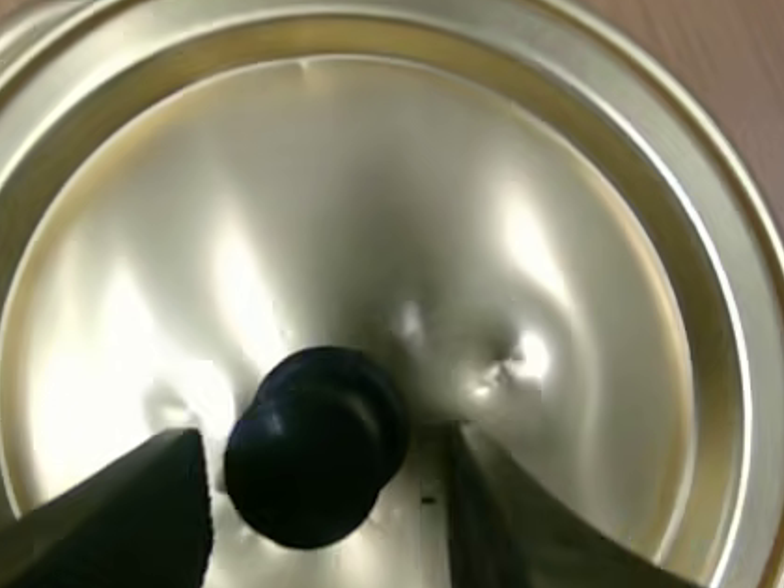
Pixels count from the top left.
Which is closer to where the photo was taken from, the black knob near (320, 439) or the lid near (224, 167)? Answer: the black knob
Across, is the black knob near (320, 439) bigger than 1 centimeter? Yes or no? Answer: yes
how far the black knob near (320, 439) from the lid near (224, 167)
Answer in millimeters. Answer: ~67 millimeters
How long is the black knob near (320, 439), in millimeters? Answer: ~34 millimeters
